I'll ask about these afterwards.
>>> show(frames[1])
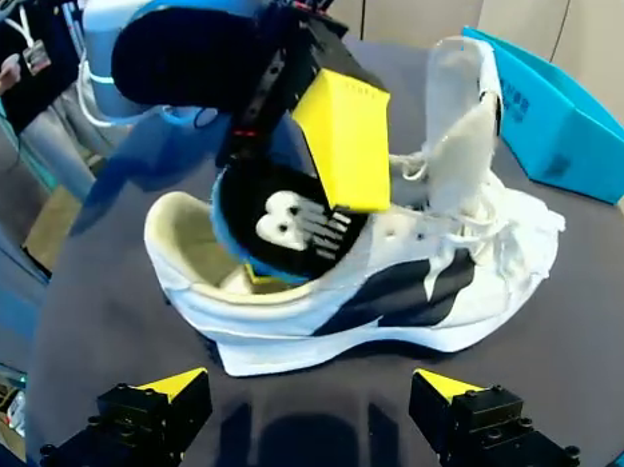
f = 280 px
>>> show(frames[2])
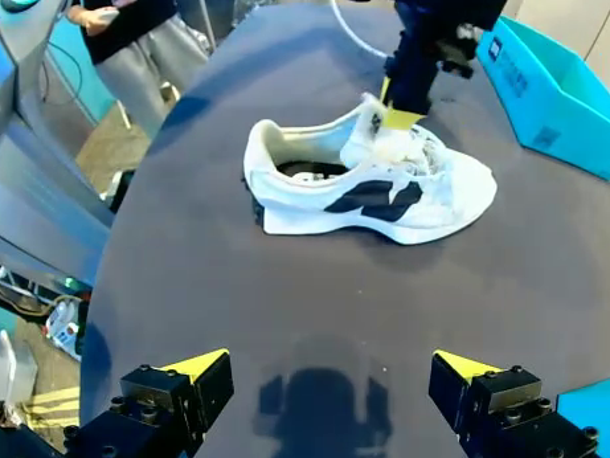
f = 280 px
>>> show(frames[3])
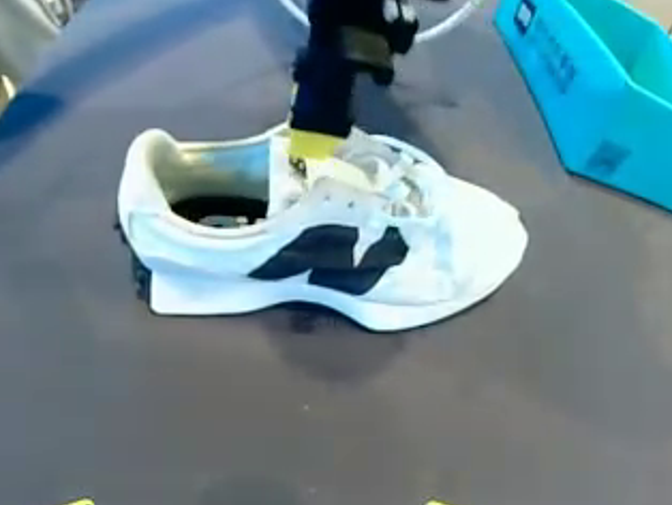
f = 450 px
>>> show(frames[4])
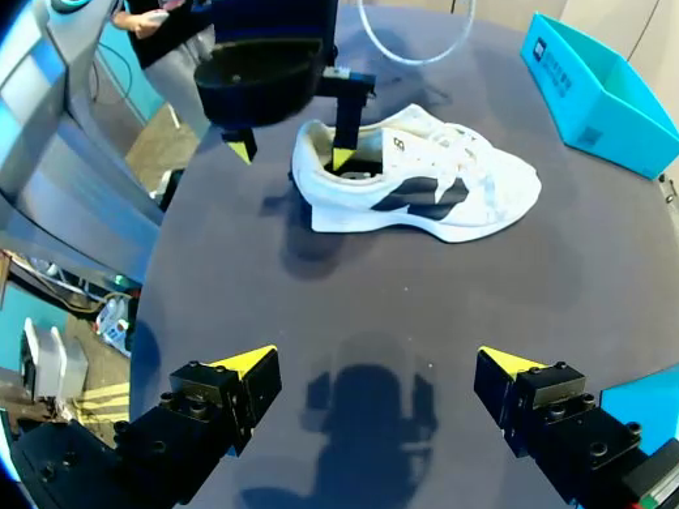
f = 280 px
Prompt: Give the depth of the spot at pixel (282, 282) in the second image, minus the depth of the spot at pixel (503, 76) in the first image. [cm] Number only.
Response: -5

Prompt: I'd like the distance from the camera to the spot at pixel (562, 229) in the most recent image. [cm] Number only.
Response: 28

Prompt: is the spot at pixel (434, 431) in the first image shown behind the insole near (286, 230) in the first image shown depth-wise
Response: No

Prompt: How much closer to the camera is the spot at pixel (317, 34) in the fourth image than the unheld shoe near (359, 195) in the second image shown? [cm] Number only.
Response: 15

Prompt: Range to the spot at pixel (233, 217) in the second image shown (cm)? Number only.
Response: 34

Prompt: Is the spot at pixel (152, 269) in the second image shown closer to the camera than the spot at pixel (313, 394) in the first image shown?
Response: No

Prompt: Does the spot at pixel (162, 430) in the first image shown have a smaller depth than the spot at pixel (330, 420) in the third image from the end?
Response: Yes

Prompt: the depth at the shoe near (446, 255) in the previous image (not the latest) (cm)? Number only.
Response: 30

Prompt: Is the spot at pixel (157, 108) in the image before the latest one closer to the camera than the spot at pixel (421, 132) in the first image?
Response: No

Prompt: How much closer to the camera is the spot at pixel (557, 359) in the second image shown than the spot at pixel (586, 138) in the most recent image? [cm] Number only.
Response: 8

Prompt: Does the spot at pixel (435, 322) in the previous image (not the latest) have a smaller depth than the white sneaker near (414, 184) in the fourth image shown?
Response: No

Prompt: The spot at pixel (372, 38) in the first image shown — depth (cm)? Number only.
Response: 143

